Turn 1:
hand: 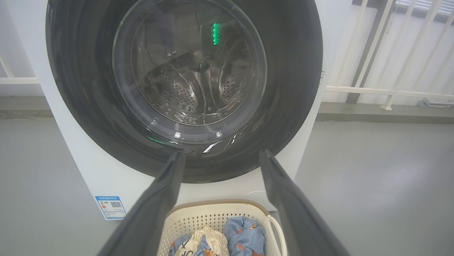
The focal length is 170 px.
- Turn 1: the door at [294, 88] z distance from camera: 13.4 inches
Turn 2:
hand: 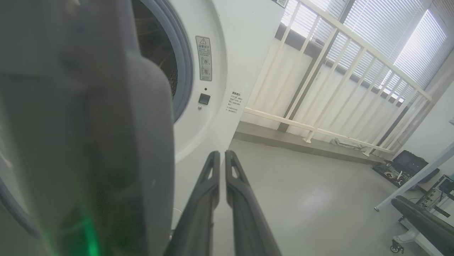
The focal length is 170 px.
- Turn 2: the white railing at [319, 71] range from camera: 60.6 inches
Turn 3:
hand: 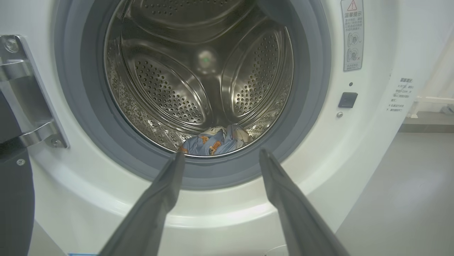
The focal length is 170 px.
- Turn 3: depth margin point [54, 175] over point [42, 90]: 1.9 inches
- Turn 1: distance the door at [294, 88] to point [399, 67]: 68.0 inches
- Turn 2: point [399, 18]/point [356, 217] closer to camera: Point [356, 217]
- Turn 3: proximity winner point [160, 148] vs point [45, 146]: Point [45, 146]
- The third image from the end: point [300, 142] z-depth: 18.2 inches
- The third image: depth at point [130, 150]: 10.4 inches
